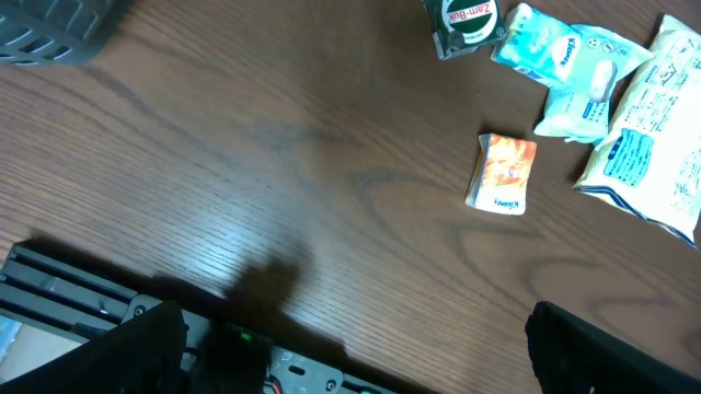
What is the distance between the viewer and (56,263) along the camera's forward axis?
0.975ft

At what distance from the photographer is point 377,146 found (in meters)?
0.348

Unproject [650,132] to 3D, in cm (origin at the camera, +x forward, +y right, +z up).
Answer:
(35.6, 30.1, 6.6)

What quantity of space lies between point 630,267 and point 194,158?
0.482 metres

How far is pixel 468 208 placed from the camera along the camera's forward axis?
36.7cm

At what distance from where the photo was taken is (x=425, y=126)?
13.95 inches

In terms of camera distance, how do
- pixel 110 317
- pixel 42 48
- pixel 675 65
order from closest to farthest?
pixel 42 48 < pixel 110 317 < pixel 675 65

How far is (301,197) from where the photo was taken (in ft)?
1.119

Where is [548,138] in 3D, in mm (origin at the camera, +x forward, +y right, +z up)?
(376, 207, 63)

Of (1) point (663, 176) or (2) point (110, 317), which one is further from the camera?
(1) point (663, 176)

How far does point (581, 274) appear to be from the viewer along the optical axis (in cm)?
39.3

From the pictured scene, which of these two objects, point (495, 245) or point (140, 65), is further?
point (495, 245)

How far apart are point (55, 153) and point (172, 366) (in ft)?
1.034

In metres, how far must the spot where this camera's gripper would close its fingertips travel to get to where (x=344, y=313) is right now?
0.273

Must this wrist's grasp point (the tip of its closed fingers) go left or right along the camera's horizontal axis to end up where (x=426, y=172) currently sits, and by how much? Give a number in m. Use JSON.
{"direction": "right", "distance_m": 0.075}

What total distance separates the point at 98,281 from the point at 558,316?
350mm

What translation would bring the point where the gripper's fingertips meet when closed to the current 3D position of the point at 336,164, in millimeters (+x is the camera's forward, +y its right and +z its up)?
(249, -15, 66)

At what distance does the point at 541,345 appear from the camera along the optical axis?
0.089 meters

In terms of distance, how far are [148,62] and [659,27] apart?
525 millimetres

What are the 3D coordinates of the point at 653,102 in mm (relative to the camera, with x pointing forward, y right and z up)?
(352, 301, 96)

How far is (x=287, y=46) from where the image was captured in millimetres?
329

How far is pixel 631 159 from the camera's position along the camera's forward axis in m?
0.356

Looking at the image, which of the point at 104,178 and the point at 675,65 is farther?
the point at 675,65

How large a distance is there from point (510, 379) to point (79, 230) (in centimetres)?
45.8

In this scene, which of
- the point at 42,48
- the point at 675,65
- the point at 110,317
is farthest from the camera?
the point at 675,65

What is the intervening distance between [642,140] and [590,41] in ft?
0.372

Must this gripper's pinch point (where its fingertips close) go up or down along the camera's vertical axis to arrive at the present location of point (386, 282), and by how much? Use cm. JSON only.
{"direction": "down", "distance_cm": 5.2}
